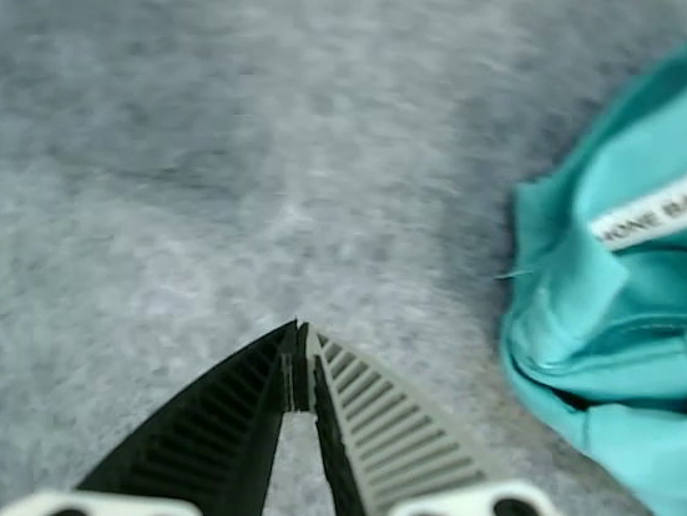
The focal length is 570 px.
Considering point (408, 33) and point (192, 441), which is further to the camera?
point (408, 33)

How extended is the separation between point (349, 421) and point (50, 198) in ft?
0.317

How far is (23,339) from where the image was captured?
0.153 m

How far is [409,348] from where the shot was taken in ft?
0.523

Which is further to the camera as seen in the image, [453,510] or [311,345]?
[311,345]

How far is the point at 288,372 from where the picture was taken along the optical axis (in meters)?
0.118

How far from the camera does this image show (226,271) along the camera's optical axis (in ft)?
0.485

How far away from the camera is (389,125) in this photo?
0.451 ft

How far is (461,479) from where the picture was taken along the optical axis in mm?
81

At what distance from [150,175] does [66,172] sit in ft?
0.066

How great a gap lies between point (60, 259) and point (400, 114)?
3.72 inches

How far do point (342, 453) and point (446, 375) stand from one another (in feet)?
0.250

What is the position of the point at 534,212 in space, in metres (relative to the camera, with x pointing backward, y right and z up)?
(-0.141, 0.047, 0.011)

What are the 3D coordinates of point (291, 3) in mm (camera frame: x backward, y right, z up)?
(-128, -12, 58)

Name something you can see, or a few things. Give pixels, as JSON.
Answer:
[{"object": "white label", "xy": [663, 211]}]

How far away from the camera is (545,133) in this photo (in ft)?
0.454

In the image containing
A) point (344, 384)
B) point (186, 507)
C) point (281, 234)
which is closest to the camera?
point (186, 507)

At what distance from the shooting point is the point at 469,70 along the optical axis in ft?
0.438
